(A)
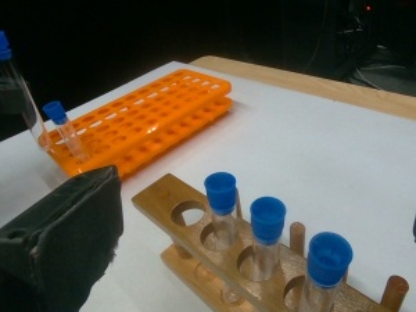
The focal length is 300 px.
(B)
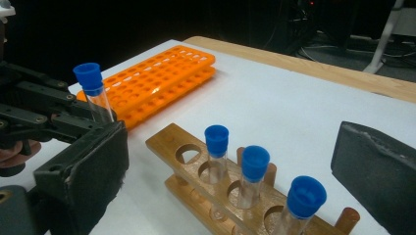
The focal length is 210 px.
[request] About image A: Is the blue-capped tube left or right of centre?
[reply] right
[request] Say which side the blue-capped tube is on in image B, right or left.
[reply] left
